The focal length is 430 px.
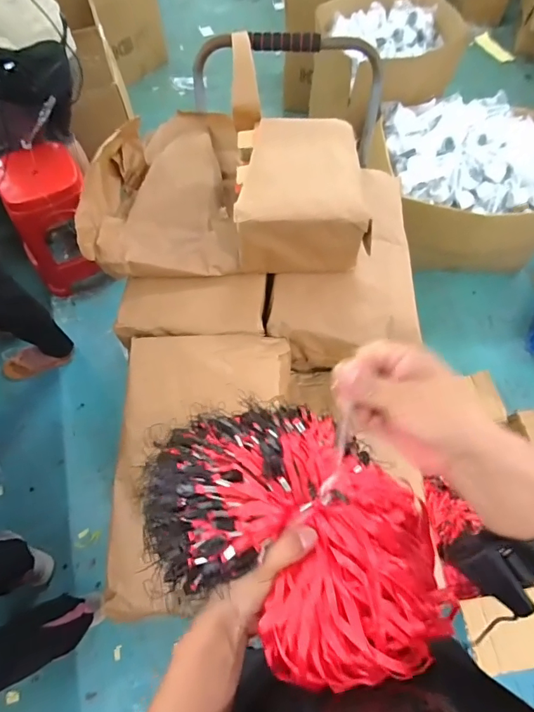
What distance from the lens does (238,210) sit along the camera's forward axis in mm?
931

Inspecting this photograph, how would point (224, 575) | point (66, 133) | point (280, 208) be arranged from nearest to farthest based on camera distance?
1. point (224, 575)
2. point (280, 208)
3. point (66, 133)

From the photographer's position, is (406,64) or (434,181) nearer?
(434,181)

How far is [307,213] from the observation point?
0.920 metres

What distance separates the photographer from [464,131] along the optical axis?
160.5cm

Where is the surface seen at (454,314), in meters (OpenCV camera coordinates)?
(0.831, -0.184, 1.891)

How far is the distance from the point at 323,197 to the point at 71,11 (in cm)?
130.8

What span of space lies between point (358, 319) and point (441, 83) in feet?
4.403

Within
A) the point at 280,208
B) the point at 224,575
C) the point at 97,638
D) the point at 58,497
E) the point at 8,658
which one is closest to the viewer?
the point at 224,575

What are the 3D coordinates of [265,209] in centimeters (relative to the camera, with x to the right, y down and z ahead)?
(-0.3, -31.4, 91.3)

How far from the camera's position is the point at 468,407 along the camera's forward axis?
307 mm

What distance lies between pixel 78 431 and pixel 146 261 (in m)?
0.850

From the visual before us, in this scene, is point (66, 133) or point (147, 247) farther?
point (66, 133)

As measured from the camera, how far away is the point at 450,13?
1685 millimetres

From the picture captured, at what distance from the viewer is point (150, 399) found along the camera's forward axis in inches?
37.55

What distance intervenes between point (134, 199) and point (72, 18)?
89.6cm

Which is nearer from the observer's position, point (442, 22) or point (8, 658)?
point (8, 658)

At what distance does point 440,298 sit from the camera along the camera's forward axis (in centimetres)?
191.7

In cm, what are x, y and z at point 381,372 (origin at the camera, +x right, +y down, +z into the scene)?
(9.1, 1.3, 34.0)

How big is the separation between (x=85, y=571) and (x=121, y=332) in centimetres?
89.9

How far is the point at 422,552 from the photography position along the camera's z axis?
15.64 inches

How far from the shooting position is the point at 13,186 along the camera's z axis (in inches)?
56.00

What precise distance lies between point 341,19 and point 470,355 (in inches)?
57.27
